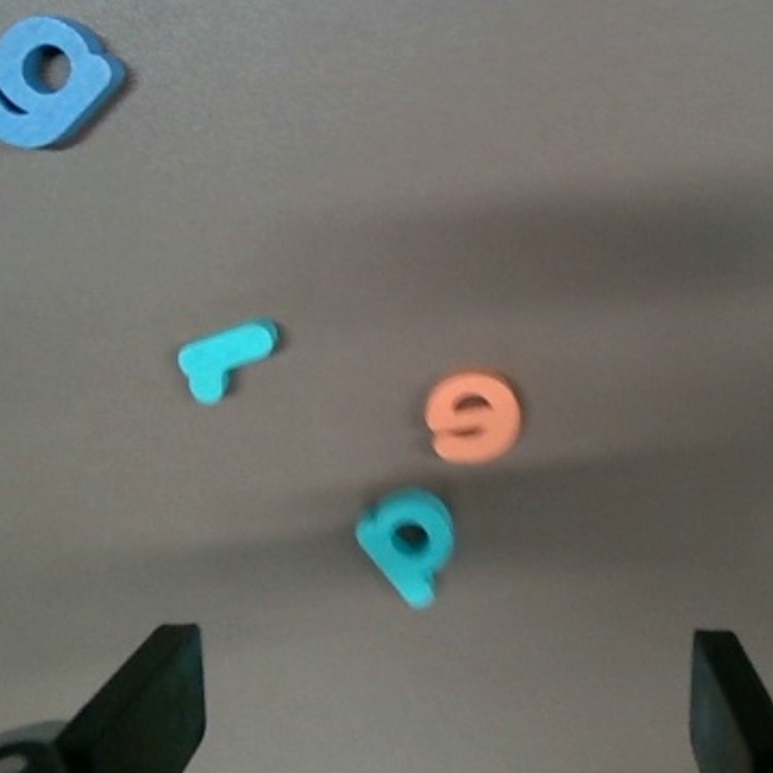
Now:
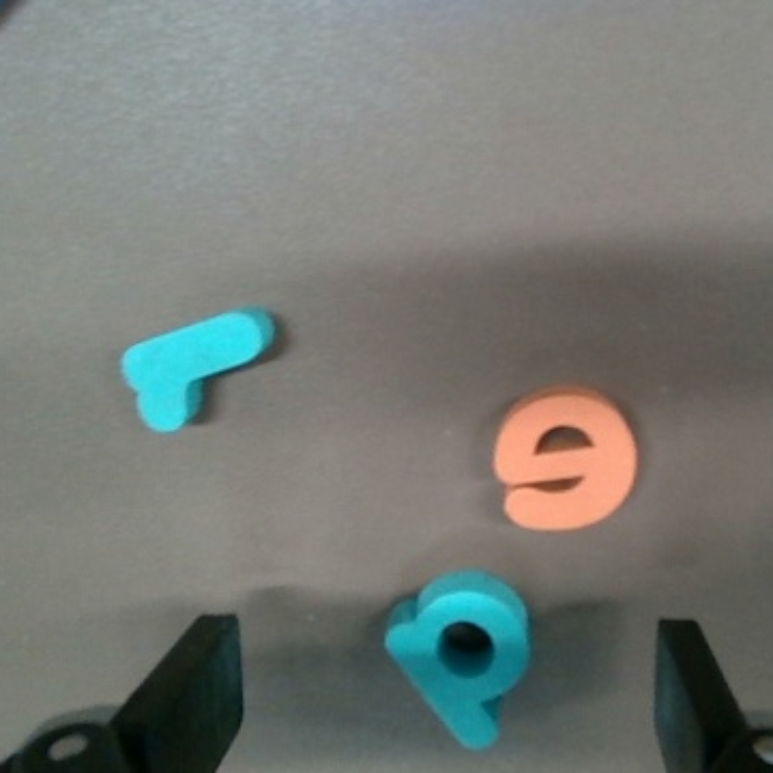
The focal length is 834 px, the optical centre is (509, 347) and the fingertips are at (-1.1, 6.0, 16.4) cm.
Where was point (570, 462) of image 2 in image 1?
[476, 419]
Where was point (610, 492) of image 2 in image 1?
[503, 438]
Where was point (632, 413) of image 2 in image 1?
[516, 384]
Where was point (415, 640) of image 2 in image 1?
[375, 535]
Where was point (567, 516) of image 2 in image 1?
[475, 453]
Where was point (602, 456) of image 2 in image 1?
[497, 414]
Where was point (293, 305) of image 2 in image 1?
[290, 316]
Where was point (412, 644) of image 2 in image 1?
[373, 537]
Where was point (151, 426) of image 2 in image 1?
[197, 399]
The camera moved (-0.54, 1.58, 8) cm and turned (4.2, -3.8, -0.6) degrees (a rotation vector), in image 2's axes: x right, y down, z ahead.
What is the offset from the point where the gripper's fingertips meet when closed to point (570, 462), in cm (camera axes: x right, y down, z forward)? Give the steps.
Same point in image 1: (476, 419)
Lens distortion: small
Corrected for the turn = (476, 419) rotated by (-4.2, 3.8, 0.6) degrees = (530, 481)
Parallax in x = 530 - 570 = -40 px
Pixels from centre = 530 - 509 = 21 px
Depth = (focal length · move right - pixels from centre · move ahead) / parallax = (834 · (-0.54) - 21 · 8) / (-40) = (-450.36 - 168) / (-40) = -618.36 / (-40) = 15.5 cm
Right of the camera = (x - centre x) · depth / focal length = (570 - 509) · 15.5 / 834 = 1.1 cm
Down from the camera = (y - centre y) · depth / focal length = (462 - 347) · 15.5 / 834 = 2.1 cm
Offset = (right, down, depth) - fingertips = (1.1, 2.1, 15.5) - (-1.1, 6.0, 16.4) = (2.2, -3.9, -0.9) cm
Would closing now pinch that exact spot? no
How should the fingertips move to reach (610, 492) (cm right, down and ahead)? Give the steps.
Same point in image 1: (503, 438)
Lens distortion: small
Corrected for the turn = (503, 438) rotated by (-4.2, 3.8, 0.6) degrees = (557, 501)
Parallax in x = 557 - 610 = -53 px
Pixels from centre = 557 - 509 = 48 px
Depth = (focal length · move right - pixels from centre · move ahead) / parallax = (834 · (-0.54) - 48 · 8) / (-53) = (-450.36 - 384) / (-53) = -834.36 / (-53) = 15.7 cm
Right of the camera = (x - centre x) · depth / focal length = (610 - 509) · 15.7 / 834 = 1.9 cm
Down from the camera = (y - centre y) · depth / focal length = (492 - 347) · 15.7 / 834 = 2.7 cm
Offset = (right, down, depth) - fingertips = (1.9, 2.7, 15.7) - (-1.1, 6.0, 16.4) = (3.0, -3.3, -0.7) cm
Would closing now pinch that exact spot? no
